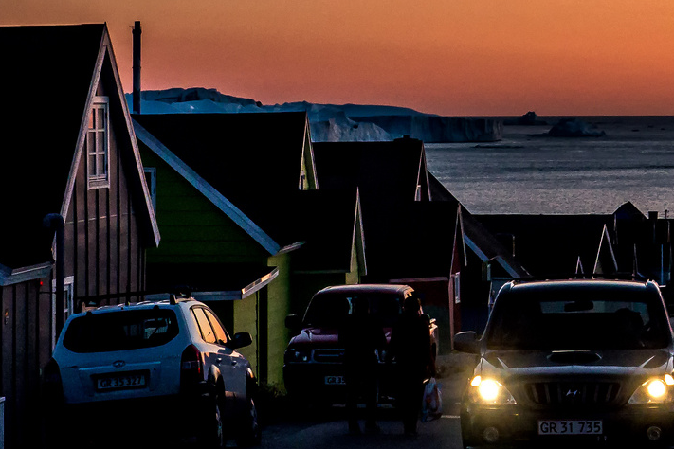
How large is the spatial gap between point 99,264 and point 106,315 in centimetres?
721

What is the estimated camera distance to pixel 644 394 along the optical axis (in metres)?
13.4

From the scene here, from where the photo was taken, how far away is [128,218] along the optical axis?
26976mm

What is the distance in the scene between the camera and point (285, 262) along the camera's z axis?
37.3 metres

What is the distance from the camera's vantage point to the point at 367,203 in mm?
52715

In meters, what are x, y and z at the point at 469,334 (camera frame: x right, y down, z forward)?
(1.26, 1.05, 15.02)

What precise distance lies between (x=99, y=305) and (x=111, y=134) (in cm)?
381

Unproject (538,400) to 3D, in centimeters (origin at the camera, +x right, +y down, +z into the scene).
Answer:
(174, 152, 1359)

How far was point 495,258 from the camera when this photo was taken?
204ft

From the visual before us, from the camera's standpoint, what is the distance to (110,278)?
2580 centimetres

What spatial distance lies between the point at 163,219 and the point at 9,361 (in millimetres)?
12799

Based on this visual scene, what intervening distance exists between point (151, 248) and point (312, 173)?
14060mm

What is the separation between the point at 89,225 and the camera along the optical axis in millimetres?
24508

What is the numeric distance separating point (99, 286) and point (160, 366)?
7.64 m

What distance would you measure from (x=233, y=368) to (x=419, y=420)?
417cm

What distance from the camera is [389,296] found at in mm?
25750

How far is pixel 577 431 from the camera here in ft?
44.0

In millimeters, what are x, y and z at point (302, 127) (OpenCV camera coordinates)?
(-907, -2606, 42474)
